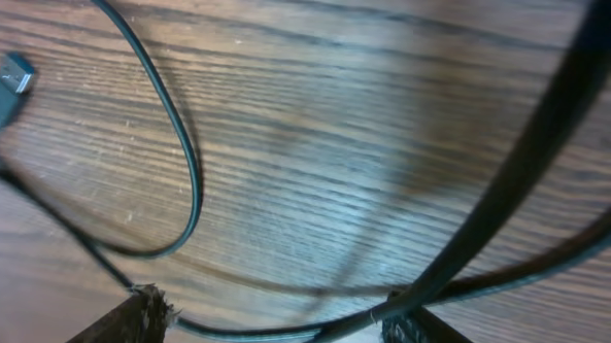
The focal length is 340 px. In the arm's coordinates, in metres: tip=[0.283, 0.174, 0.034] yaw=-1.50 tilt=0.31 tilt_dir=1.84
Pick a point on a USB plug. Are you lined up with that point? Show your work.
USB plug: at (8, 76)
Spot straight below the gripper: (312, 221)
Gap right in the image ≈ -0.148 m
Gap up in the image ≈ 0.047 m
Image right, in the arm's axes = (cos(yaw), sin(yaw)) = (cos(-1.50), sin(-1.50)) = (0.071, -0.997)
Image up, in the arm's axes = (-sin(yaw), cos(yaw)) = (0.997, 0.071)
Move = gap right · image right + gap up · image up = -0.148 · (0.071, -0.997) + 0.047 · (0.997, 0.071) = (0.036, 0.151) m
Goal = tip + move = (0.283, 0.174) + (0.036, 0.151) = (0.319, 0.325) m
Length of the move = √(0.036² + 0.151²) = 0.155 m
Lined up (within 0.02 m)? 0.155 ≥ 0.02, so no
